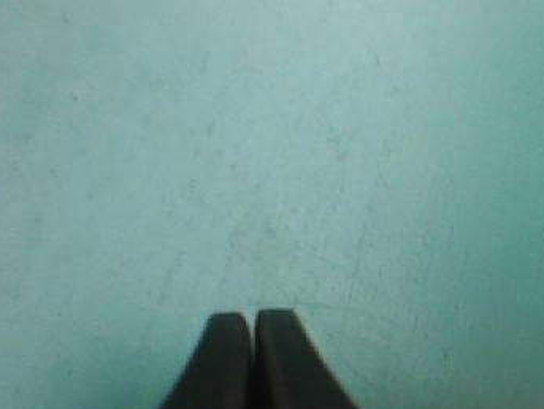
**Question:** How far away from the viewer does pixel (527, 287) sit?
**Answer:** 44cm

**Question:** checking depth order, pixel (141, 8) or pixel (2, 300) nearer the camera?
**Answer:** pixel (2, 300)

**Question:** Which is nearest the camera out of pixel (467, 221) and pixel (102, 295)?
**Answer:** pixel (102, 295)

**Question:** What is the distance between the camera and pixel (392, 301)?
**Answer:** 34cm

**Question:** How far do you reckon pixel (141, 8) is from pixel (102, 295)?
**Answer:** 9cm

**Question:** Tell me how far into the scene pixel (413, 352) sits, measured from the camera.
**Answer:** 35cm

